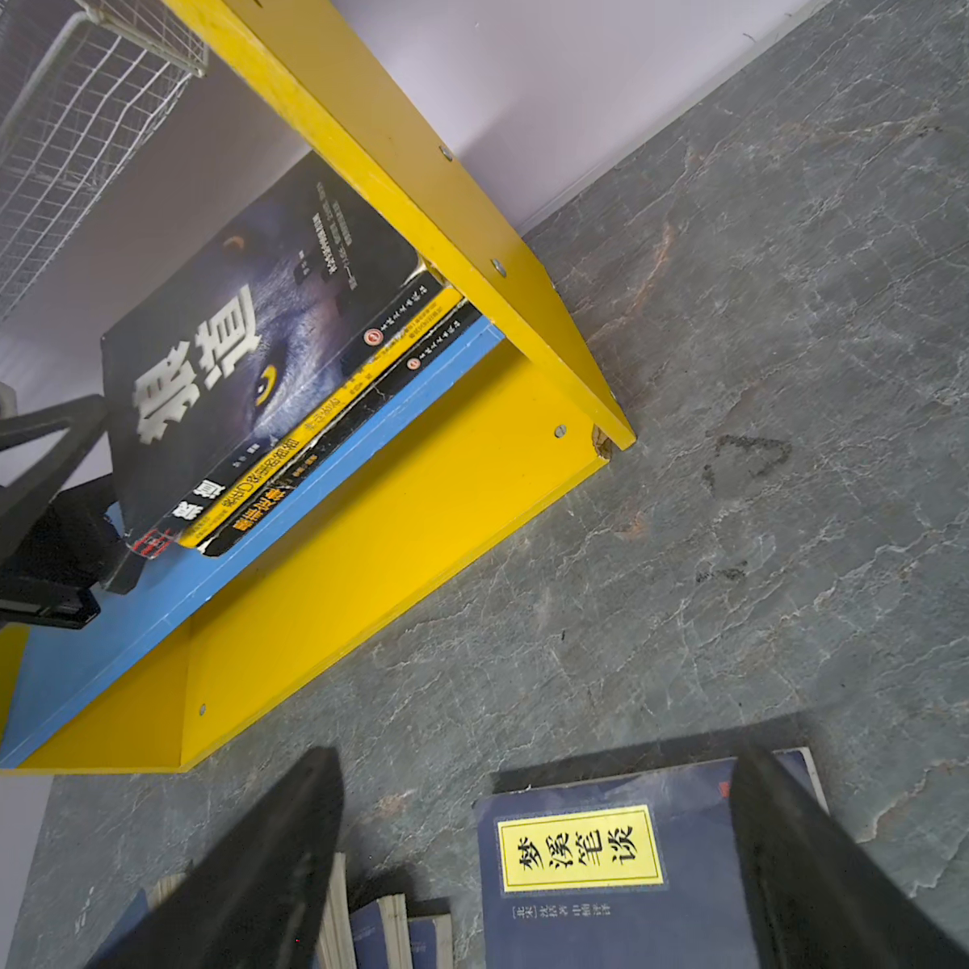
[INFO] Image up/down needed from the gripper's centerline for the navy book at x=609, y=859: Down
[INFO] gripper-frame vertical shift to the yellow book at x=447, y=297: 4.1 cm up
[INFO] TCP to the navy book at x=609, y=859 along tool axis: 9.4 cm
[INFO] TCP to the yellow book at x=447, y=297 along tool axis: 19.0 cm
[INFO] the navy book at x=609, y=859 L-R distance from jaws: 3.9 cm to the right
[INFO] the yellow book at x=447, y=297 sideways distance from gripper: 3.6 cm to the left
